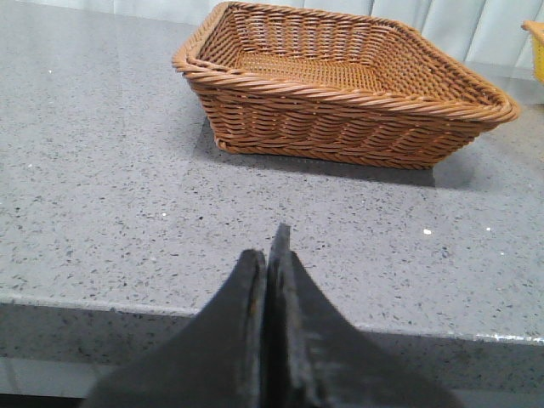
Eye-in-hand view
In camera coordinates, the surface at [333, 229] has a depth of 24.7 centimeters.
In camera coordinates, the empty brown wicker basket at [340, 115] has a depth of 27.4 centimeters.
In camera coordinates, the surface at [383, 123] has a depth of 27.8 centimeters.
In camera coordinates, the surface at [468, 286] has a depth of 21.9 centimeters.
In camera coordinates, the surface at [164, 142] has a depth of 31.7 centimeters.
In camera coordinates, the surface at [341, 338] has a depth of 6.7 centimeters.
